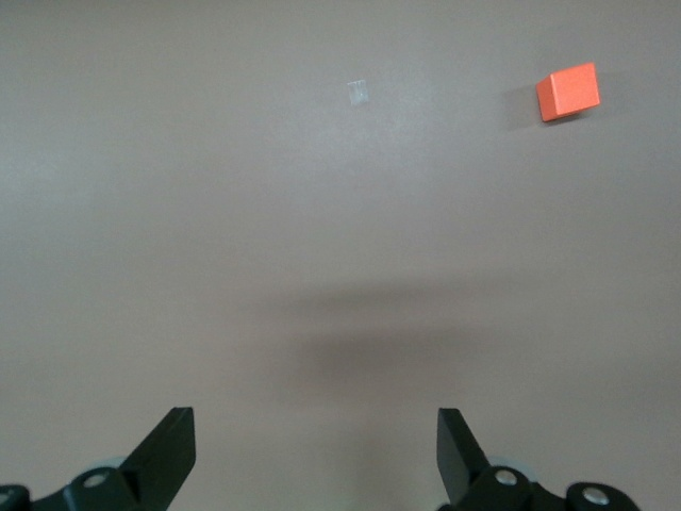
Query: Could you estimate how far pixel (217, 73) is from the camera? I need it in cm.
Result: 55.9
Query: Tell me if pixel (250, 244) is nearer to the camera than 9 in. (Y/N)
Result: N.
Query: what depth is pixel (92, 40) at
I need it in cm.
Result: 56.8
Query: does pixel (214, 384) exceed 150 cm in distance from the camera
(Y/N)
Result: N.
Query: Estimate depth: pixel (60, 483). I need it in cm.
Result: 68.9
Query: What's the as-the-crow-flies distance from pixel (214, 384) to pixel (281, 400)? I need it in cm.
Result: 10.7
